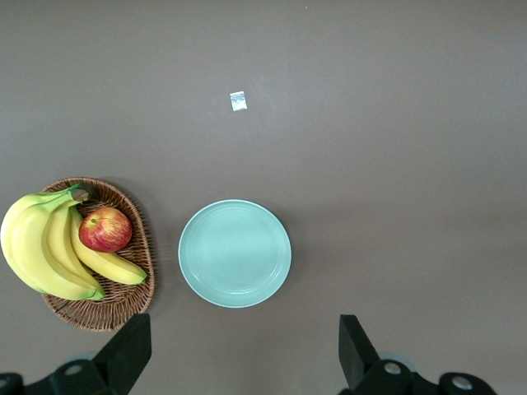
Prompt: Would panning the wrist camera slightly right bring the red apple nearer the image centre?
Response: No.

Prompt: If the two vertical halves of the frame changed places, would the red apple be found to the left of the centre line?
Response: No.

